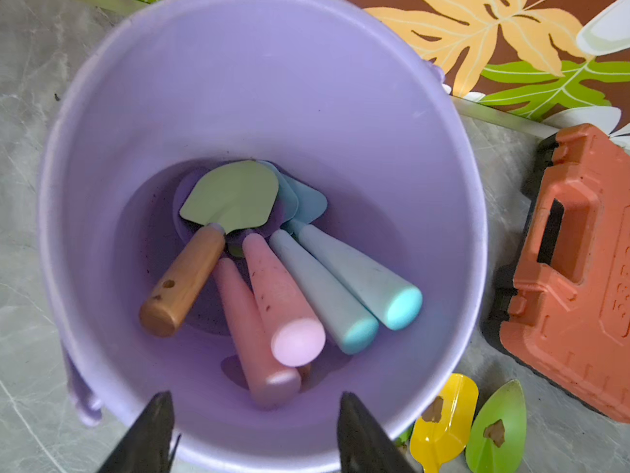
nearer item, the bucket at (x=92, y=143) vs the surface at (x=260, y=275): The bucket at (x=92, y=143)
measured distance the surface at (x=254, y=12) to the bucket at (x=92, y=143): 0.10 m
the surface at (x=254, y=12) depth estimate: 0.16 m
